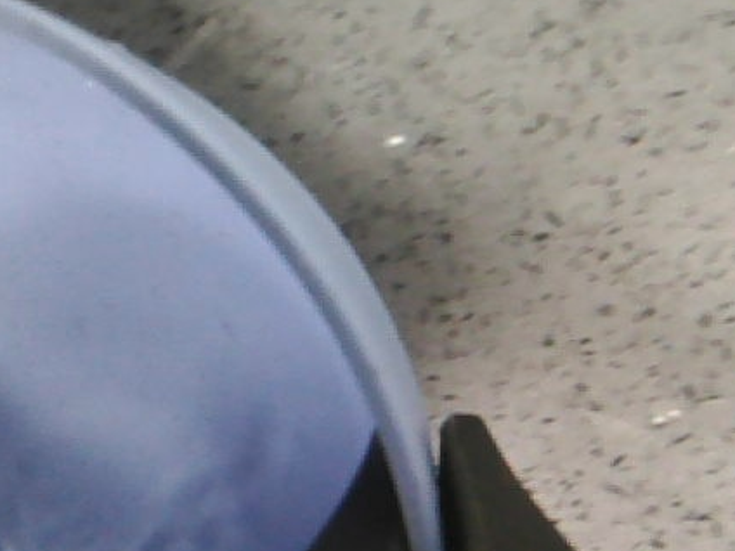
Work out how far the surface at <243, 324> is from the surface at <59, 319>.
The distance is about 3.5 centimeters.
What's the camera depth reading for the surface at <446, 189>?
About 15.9 centimeters.
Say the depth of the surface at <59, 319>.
About 15.3 centimeters.
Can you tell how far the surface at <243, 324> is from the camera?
That's 14.1 centimeters.
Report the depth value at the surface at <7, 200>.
It's roughly 14.5 centimeters from the lens.
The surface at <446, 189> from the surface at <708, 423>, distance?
Just about 6.3 centimeters.
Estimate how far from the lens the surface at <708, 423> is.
Roughly 14.9 centimeters.
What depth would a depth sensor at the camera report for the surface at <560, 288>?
Depth: 15.4 centimeters.
